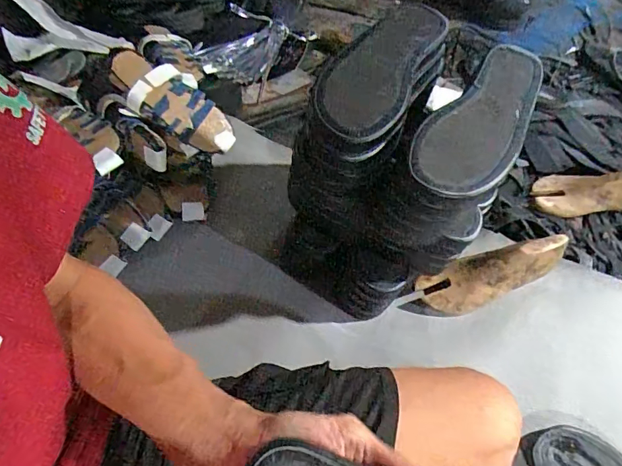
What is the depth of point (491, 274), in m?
0.674
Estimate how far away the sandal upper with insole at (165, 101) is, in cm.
77.9
